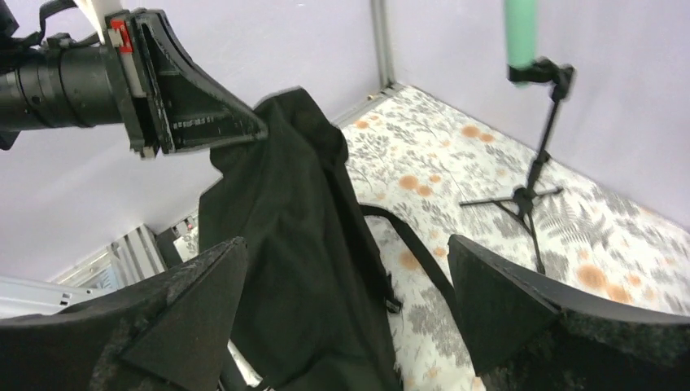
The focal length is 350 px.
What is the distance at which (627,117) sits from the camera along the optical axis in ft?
1.795

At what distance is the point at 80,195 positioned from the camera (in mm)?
682

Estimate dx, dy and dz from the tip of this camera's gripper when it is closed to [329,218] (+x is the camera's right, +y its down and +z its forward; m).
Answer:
(-0.014, -0.004, 0.123)

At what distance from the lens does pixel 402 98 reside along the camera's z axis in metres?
0.919

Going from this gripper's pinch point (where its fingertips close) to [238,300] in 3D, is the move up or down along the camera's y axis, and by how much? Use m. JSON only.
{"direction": "down", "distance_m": 0.022}

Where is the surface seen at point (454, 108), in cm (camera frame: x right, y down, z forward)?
(26.0, -22.2, 86.0)

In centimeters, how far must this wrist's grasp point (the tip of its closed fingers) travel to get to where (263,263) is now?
12.8

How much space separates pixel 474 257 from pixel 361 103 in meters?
0.927

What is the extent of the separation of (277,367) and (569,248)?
0.521 metres

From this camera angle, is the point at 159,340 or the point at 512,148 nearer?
the point at 159,340

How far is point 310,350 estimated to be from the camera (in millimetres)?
322

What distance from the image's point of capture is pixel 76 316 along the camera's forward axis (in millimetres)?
64

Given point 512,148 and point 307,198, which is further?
point 512,148

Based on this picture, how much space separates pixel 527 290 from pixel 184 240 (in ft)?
2.557

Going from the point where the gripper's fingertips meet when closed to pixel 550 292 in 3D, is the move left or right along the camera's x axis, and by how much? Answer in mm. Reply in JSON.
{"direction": "right", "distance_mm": 49}

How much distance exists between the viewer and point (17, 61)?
233 millimetres

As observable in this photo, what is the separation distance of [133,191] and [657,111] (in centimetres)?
94.7

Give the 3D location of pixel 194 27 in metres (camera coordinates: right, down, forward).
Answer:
(-0.284, -0.317, 0.642)

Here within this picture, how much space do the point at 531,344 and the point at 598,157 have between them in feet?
2.269

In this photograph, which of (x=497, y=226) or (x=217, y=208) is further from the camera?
(x=497, y=226)

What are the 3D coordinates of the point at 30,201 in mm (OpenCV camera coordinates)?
(-580, 4, 634)

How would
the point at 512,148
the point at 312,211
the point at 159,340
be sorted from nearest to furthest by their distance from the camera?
1. the point at 159,340
2. the point at 312,211
3. the point at 512,148

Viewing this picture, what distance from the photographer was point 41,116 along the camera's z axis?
0.244 m

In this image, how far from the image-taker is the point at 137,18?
231 millimetres

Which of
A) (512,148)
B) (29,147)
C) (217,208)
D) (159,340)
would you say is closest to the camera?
(159,340)

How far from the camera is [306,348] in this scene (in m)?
0.316

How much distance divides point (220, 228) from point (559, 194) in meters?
0.619
